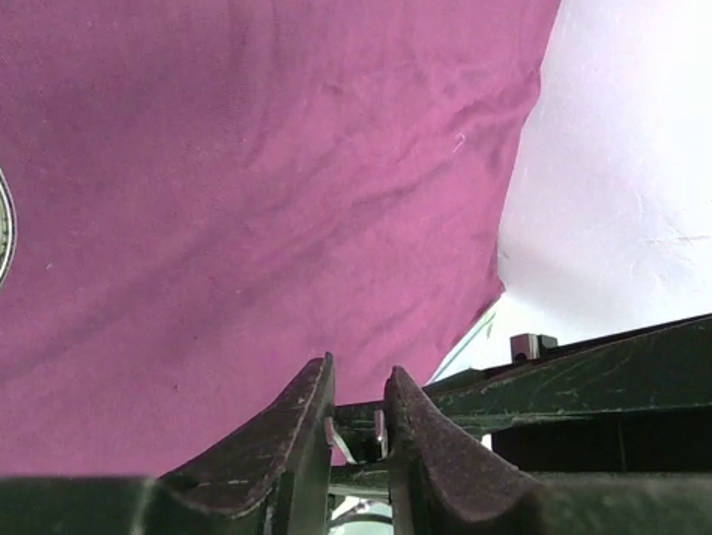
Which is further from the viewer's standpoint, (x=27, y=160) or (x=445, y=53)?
(x=445, y=53)

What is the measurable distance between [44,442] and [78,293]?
67 mm

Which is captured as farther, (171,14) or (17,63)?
(171,14)

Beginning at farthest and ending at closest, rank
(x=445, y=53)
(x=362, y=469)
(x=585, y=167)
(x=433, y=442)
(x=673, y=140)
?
(x=585, y=167) > (x=673, y=140) > (x=445, y=53) > (x=362, y=469) > (x=433, y=442)

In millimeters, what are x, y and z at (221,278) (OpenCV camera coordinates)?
(-66, 6, 292)

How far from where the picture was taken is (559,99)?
60.1cm

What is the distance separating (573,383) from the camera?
151mm

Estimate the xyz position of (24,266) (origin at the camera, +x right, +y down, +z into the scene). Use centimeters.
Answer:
(-11.3, 0.0, 20.1)

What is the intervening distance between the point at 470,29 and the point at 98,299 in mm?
308

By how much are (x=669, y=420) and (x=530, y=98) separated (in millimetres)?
447

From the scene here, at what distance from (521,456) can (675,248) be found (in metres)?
0.52

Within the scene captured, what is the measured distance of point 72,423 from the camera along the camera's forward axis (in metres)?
0.25

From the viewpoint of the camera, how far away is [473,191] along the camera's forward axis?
1.758 ft

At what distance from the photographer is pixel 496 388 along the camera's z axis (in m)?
0.15

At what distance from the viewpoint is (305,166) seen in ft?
1.02

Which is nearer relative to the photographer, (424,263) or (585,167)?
(424,263)

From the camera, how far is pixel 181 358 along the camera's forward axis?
0.950ft

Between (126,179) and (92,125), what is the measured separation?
0.03m

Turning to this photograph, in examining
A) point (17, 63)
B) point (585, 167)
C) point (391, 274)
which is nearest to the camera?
point (17, 63)

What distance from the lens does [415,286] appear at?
51.0 centimetres

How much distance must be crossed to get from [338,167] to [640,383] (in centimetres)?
22.6

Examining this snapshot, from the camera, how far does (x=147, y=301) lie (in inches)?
10.09

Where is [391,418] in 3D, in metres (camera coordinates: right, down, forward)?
(0.006, 0.026, 0.100)
